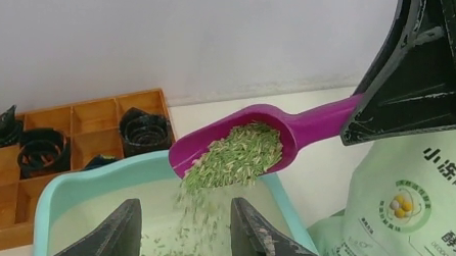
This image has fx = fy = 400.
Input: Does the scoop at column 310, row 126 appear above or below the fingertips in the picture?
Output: Above
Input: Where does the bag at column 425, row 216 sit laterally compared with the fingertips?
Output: 21.4 cm to the right
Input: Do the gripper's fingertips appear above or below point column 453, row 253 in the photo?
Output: Above
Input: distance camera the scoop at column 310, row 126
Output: About 29.8 cm
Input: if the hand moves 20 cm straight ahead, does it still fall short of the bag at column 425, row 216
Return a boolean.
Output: False
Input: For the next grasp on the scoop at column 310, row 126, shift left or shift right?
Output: Right
